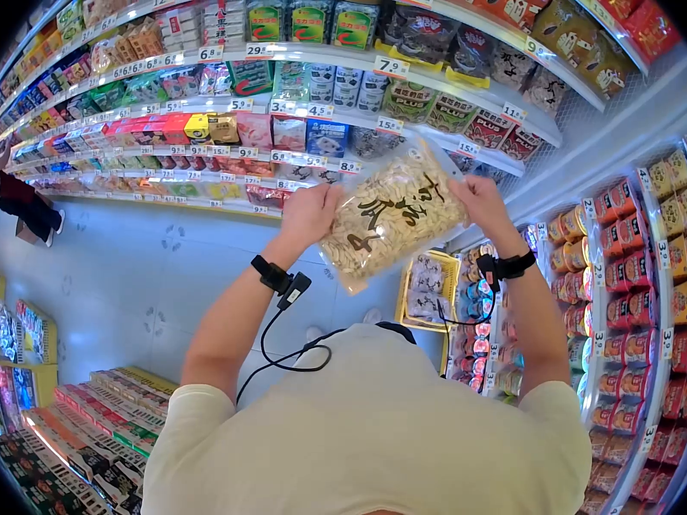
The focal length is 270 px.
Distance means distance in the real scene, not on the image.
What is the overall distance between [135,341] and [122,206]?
1078 millimetres

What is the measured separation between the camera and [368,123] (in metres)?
0.880

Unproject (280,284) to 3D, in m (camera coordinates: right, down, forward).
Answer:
(-0.103, 0.044, 0.427)

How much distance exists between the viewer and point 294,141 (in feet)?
3.236

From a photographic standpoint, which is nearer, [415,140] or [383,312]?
[415,140]

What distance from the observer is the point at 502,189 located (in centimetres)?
105.3

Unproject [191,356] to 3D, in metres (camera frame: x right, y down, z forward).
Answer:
(-0.219, 0.139, 0.313)

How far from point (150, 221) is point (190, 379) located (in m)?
1.911

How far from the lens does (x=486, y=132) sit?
817 mm

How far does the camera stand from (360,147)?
3.295 feet

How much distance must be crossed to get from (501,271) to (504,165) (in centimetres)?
77.7

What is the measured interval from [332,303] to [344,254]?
47.25 inches

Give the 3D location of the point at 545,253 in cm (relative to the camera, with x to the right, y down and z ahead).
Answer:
(93.2, -2.4, 95.9)

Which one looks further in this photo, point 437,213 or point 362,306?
point 362,306

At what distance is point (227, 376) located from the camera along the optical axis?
0.332 metres

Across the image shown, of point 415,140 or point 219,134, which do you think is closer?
point 415,140

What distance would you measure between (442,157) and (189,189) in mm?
1560

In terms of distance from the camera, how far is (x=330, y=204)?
1.462 ft

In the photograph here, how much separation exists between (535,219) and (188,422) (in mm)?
1437

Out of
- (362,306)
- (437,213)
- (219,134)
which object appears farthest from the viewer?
(362,306)

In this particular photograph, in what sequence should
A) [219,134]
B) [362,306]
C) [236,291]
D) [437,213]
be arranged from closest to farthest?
[236,291] < [437,213] < [219,134] < [362,306]

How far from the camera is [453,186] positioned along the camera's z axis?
425 mm

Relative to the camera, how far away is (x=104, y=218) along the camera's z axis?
5.064ft
